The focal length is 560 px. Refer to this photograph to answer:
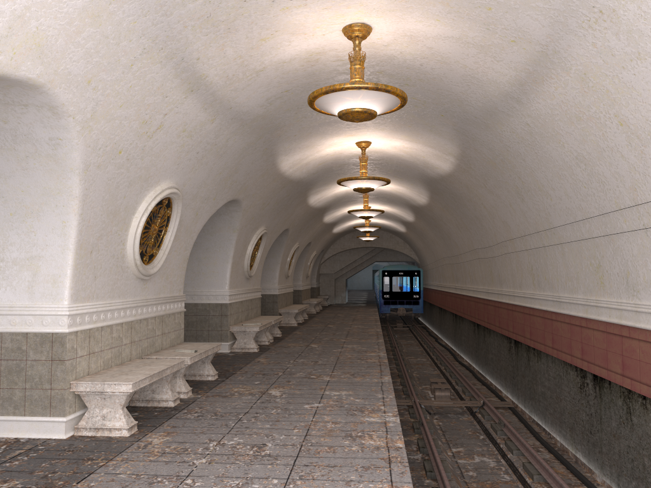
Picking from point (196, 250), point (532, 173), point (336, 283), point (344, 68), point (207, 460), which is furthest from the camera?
point (336, 283)

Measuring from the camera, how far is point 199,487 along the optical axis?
400 cm

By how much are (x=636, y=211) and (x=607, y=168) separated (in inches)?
20.1

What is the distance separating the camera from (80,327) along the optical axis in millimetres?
5491

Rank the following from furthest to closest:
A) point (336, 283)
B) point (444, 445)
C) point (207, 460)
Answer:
1. point (336, 283)
2. point (444, 445)
3. point (207, 460)

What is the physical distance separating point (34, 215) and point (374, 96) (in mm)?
3373

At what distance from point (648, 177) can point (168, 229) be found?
18.1 feet

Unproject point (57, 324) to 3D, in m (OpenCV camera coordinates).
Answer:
(-2.52, 0.76, 5.29)

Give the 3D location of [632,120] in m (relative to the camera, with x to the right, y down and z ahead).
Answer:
(2.61, -1.05, 4.79)

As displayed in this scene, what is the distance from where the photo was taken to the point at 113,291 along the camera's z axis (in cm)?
623

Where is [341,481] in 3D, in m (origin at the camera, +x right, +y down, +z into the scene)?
(0.11, 1.73, 4.11)

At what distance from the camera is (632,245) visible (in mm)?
5761

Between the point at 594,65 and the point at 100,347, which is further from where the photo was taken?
the point at 100,347

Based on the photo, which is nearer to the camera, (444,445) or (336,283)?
(444,445)

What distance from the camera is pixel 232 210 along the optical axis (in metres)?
10.6

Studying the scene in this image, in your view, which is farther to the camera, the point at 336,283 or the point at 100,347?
the point at 336,283

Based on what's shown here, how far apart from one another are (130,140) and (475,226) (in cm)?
891

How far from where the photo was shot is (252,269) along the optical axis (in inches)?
517

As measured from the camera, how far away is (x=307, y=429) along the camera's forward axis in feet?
18.2

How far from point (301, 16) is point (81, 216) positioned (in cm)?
280

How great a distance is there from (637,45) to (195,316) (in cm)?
917

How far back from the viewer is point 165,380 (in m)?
6.56

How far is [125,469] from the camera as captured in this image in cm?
438
